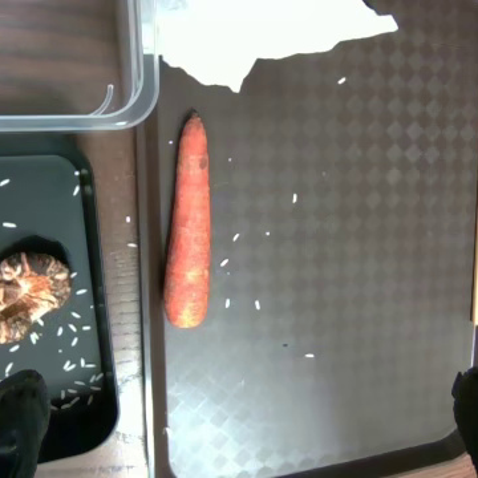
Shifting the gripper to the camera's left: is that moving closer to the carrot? Yes
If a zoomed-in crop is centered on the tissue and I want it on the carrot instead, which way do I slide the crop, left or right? Left
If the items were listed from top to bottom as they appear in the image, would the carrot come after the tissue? Yes
